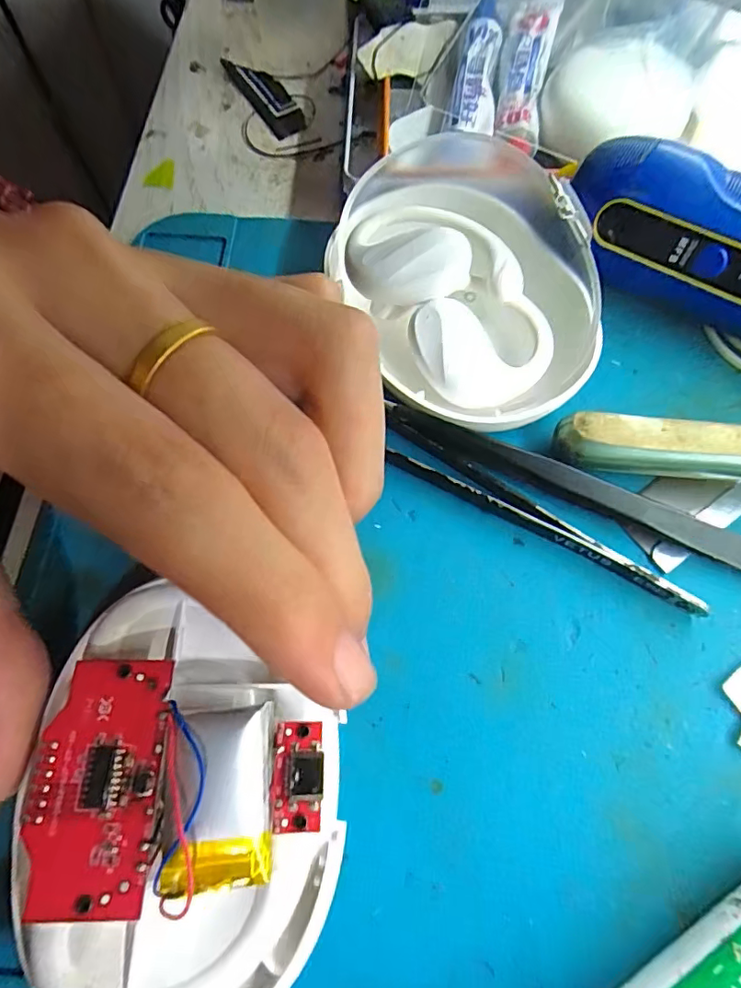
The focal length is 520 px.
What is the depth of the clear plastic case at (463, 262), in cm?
14.3
